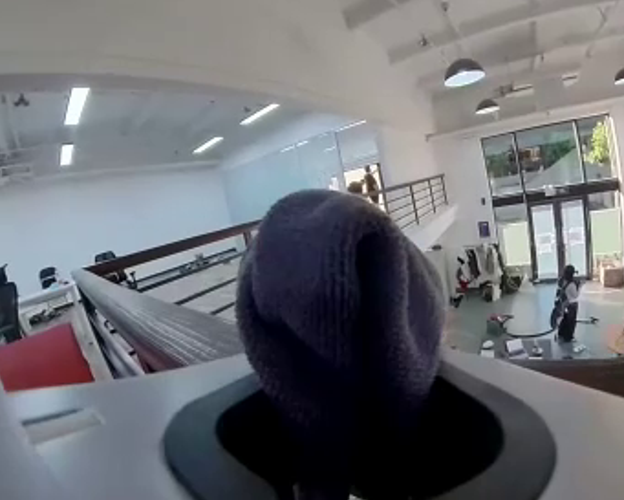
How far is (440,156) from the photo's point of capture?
20.475ft

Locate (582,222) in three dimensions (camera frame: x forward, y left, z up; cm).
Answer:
(461.4, -637.9, 46.2)

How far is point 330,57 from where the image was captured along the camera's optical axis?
2.987 metres

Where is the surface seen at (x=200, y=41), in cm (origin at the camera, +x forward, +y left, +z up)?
(179.5, 95.5, 158.4)

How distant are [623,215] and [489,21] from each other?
536.0 centimetres

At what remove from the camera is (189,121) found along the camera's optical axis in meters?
5.811

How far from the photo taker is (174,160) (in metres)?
6.358

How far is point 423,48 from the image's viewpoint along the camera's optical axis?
143.97 inches

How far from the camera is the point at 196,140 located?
20.941ft

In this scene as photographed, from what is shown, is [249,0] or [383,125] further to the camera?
[383,125]

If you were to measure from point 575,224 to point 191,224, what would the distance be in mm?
9620

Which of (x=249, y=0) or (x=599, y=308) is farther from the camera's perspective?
(x=599, y=308)

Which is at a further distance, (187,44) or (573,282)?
(573,282)

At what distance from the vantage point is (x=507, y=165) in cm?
538.1

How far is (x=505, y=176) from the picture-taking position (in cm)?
548.3

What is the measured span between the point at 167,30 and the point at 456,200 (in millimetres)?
6760

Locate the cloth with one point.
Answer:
(339,312)

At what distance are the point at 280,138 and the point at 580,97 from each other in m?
6.837
